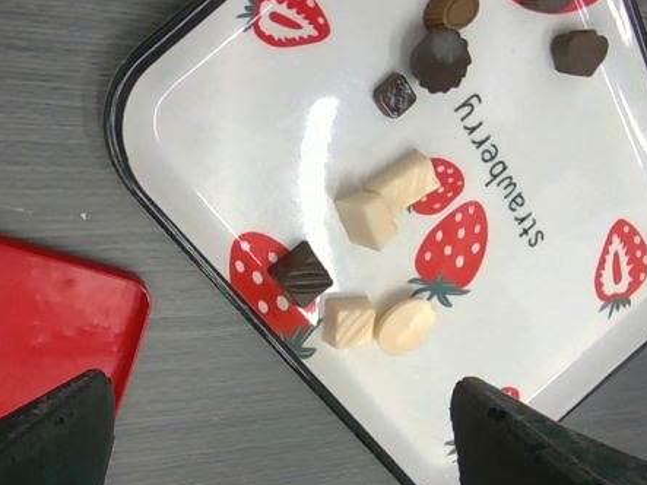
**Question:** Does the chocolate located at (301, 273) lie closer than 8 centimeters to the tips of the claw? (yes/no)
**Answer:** No

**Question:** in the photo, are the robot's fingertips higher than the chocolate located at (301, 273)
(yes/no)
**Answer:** No.

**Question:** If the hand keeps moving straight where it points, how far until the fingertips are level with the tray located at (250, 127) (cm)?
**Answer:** Along where the gripper points, the separation between its tips and the tray located at (250, 127) is 18.0 centimeters.

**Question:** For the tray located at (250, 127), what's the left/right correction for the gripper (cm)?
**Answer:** The lateral move that lines the hand up with the tray located at (250, 127) is 1.7 centimeters to the left.

